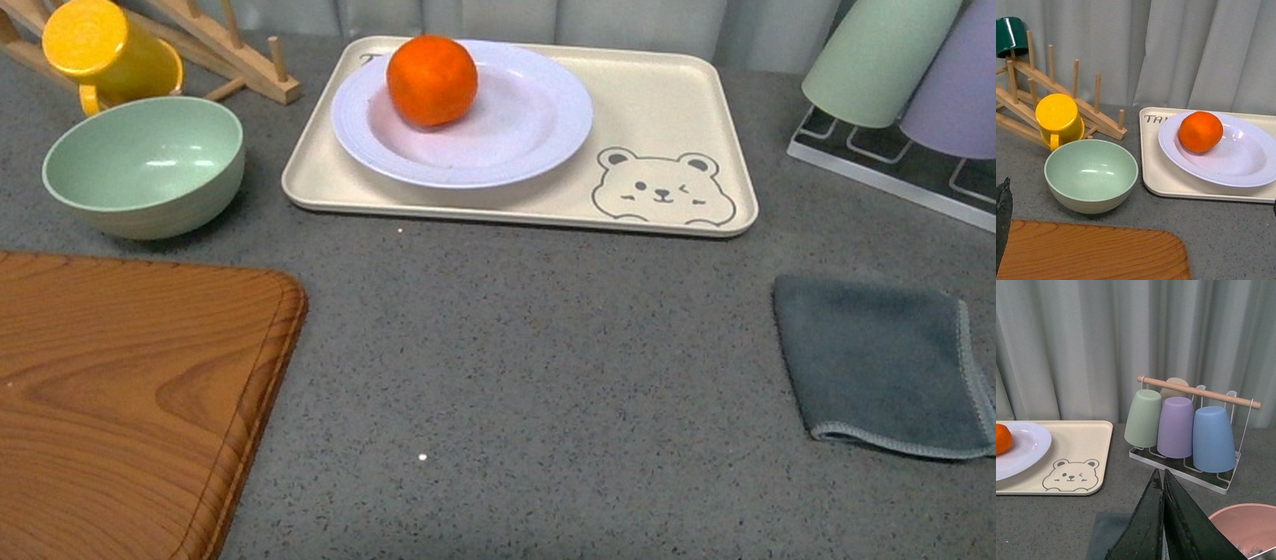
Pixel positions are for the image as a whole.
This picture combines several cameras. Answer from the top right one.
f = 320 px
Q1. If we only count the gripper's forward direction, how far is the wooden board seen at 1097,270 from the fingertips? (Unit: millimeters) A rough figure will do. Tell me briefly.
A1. Roughly 166 mm.

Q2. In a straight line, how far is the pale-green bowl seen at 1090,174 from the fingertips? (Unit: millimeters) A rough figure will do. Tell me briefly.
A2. 423 mm.

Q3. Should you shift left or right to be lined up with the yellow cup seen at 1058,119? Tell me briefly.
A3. left

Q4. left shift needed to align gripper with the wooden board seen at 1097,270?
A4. Yep.

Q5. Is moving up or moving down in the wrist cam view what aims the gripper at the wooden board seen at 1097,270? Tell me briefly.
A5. The gripper should go down.

